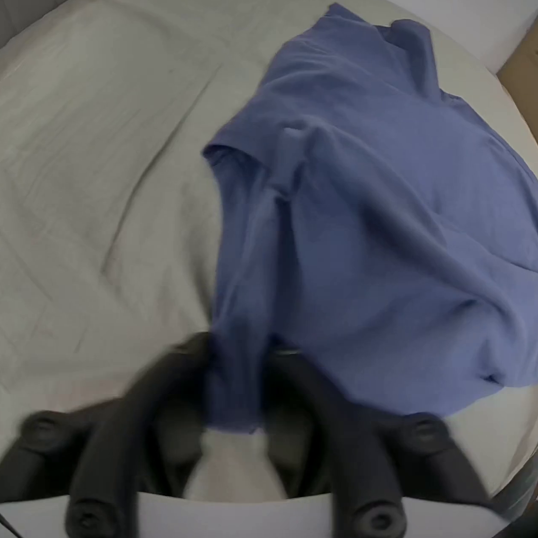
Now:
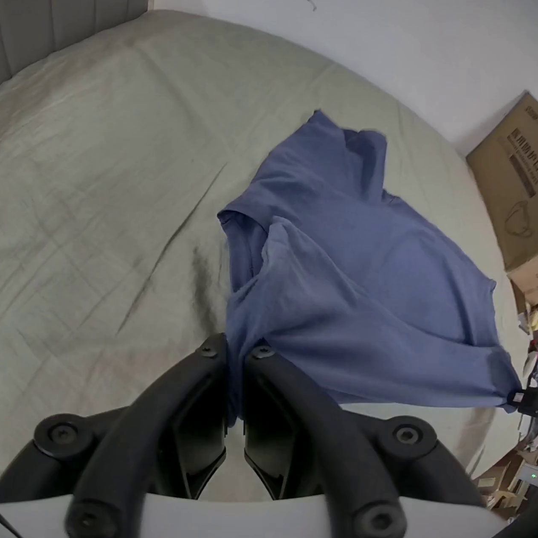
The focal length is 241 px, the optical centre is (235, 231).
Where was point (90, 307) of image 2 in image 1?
[35, 313]
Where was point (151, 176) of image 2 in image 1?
[112, 102]
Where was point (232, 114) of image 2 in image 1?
[221, 19]
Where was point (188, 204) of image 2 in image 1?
[167, 124]
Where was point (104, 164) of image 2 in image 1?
[53, 109]
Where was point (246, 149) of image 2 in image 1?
[248, 47]
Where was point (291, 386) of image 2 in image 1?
on the gripper
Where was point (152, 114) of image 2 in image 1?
[116, 41]
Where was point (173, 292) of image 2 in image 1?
[151, 269]
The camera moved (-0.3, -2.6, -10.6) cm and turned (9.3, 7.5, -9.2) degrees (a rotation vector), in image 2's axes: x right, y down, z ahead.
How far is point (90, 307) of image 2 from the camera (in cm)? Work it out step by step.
Match in image 1: (35, 313)
Lens distortion: too large to triangulate
Estimated depth ~ 18.5 cm
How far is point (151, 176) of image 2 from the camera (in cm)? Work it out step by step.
Match in image 1: (112, 102)
Lens distortion: too large to triangulate
Estimated depth ~ 26.3 cm
